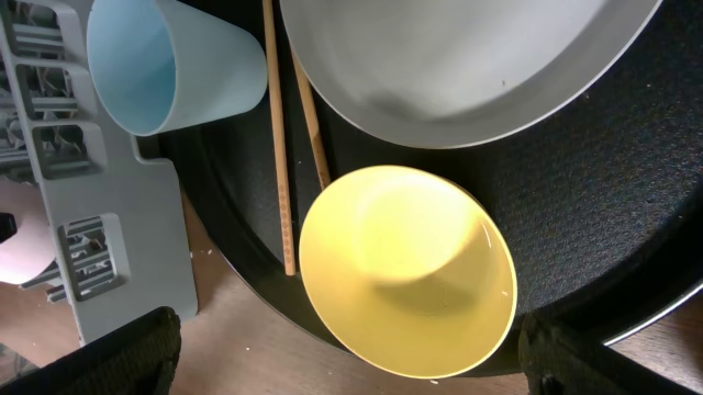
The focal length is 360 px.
Suppose a robot drags the cup at pixel (177, 64) a little to the left. Relative to the image, is that toward the centre or away from the centre?
away from the centre
Dragging the cup at pixel (177, 64) to the right in the image: away from the centre or toward the centre?
toward the centre
